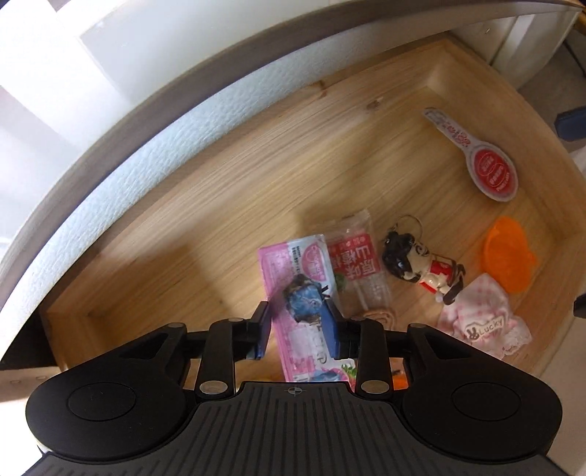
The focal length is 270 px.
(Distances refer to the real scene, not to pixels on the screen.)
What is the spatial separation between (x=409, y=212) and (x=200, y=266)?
161 mm

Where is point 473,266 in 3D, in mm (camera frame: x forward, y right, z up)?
(180, 140, -20)

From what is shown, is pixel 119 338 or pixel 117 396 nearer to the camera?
pixel 117 396

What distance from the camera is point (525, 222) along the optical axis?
7.13 inches

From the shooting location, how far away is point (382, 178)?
200 millimetres

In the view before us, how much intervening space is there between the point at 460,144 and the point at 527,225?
0.10 metres

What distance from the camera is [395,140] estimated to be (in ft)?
0.68

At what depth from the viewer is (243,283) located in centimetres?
19.1

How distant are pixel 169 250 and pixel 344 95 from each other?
0.16 meters

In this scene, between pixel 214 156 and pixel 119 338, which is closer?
pixel 214 156

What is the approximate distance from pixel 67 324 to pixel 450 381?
0.23 meters

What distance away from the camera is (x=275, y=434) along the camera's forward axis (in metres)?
0.05

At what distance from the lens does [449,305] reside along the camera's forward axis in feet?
0.56

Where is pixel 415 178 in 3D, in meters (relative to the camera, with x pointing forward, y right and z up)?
(0.199, 0.098, 0.049)

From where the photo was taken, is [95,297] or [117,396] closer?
[117,396]

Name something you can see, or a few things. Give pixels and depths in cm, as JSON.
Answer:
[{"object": "red label", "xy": [353, 267], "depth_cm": 18.7}, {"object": "open pale wooden drawer", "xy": [227, 205], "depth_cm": 19.2}]

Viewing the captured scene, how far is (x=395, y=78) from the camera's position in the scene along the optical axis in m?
0.18

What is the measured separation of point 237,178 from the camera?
6.82 inches
